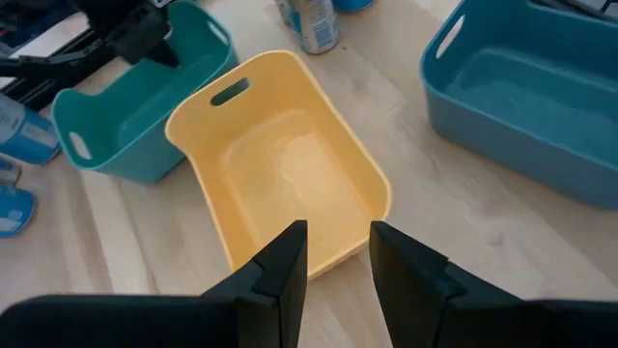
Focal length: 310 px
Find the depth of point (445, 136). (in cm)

That's 29.6 cm.

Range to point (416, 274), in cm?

Looks like 7.0 cm.

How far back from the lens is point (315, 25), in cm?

Around 34.5 cm.

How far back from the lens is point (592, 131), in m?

I'd estimate 0.270 m.

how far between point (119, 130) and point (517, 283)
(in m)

I'd say 0.468 m.

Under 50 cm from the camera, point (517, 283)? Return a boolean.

true

